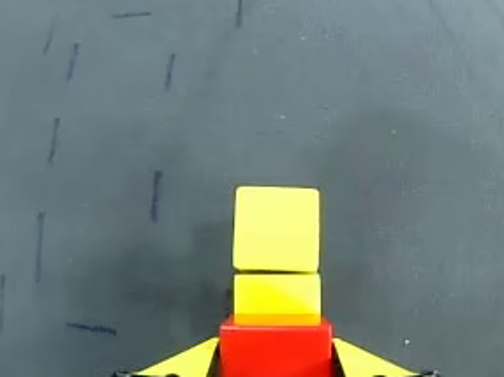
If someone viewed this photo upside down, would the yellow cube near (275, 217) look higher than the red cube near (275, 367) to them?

No

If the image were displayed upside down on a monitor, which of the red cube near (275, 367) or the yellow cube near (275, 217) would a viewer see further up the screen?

The red cube

